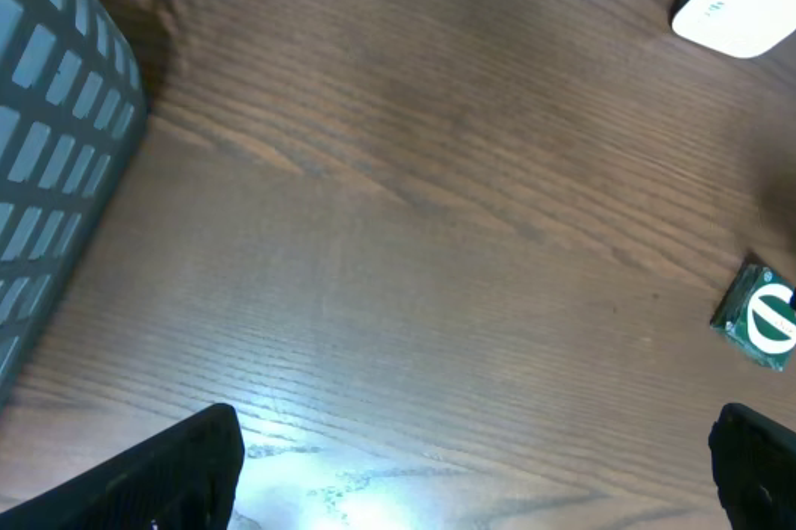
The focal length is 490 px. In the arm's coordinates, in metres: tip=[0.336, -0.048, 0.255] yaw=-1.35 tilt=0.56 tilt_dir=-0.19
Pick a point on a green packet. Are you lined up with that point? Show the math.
Green packet: at (755, 319)
Where the gripper would land: (380, 325)
Gap right in the picture ≈ 0.295 m
Gap up in the picture ≈ 0.003 m
Picture right, in the arm's axes = (cos(yaw), sin(yaw)) = (cos(-1.35), sin(-1.35)) = (0.219, -0.976)
Picture up, in the arm's axes = (-sin(yaw), cos(yaw)) = (0.976, 0.219)
Move = gap right · picture right + gap up · picture up = 0.295 · (0.219, -0.976) + 0.003 · (0.976, 0.219) = (0.068, -0.287) m
Target = tip + move = (0.336, -0.048) + (0.068, -0.287) = (0.404, -0.335) m
Length of the move = √(0.068² + (-0.287)²) = 0.295 m
Lined up (within 0.02 m)? 0.295 ≥ 0.02, so no
